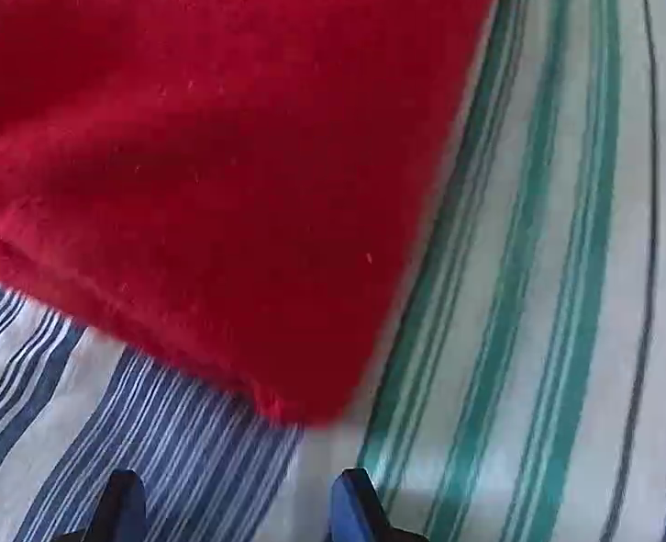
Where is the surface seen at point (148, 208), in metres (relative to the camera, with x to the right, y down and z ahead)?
(-0.041, -0.014, 0.121)

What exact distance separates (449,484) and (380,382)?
0.083 ft

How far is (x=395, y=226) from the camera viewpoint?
129 mm

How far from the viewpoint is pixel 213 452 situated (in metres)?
0.11

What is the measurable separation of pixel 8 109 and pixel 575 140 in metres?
0.16

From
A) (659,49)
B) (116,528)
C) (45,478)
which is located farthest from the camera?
(659,49)

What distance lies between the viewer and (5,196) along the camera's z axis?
0.12 metres

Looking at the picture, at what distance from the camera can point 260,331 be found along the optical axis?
0.380 ft

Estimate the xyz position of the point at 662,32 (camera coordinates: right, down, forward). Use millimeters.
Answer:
(118, -85, 161)

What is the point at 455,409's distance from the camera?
0.11 metres

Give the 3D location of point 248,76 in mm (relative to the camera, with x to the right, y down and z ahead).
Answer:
(-20, -49, 135)

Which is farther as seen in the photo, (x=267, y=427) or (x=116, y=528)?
(x=267, y=427)

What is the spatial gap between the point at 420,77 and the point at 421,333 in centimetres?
7.0

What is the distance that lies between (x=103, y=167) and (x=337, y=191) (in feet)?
0.18

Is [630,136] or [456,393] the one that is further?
[630,136]

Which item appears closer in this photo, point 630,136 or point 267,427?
point 267,427

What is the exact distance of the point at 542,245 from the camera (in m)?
0.13

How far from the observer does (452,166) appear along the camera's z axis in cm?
13.9

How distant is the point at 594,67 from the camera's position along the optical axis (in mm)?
154

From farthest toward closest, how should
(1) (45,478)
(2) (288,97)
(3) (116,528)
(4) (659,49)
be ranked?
1. (4) (659,49)
2. (2) (288,97)
3. (1) (45,478)
4. (3) (116,528)

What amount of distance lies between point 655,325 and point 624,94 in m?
0.07

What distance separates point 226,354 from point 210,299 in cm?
1.2

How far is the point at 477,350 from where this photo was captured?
0.12 m
